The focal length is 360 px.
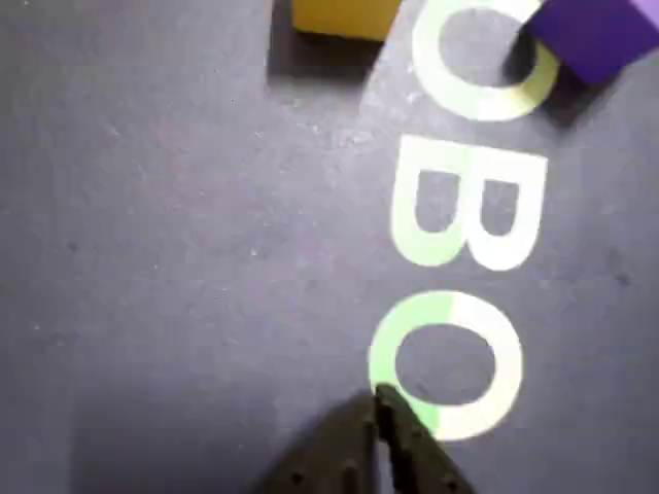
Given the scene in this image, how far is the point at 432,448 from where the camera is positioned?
8.0cm

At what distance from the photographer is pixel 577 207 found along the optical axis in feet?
0.386

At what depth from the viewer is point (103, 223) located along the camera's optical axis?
10.3 cm

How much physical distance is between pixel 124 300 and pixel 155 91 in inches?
2.41

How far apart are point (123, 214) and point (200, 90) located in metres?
0.042

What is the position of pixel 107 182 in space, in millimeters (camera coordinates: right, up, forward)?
(-63, 20, 103)

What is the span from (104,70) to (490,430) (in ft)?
0.528

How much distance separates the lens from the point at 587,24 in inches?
3.89

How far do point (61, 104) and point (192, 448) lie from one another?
4.22 inches

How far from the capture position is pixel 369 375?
0.113 m

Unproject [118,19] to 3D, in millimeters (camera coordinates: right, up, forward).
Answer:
(-59, 66, 101)

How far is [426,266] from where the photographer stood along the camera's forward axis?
113 mm

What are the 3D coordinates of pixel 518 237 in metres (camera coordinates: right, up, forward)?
(0.062, 0.005, 0.116)

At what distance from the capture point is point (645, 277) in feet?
0.399

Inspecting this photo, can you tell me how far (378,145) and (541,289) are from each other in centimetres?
7.1

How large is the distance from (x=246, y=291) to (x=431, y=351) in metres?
0.062

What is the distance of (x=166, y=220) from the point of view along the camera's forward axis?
10.5 centimetres

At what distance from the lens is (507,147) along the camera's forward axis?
4.50 inches
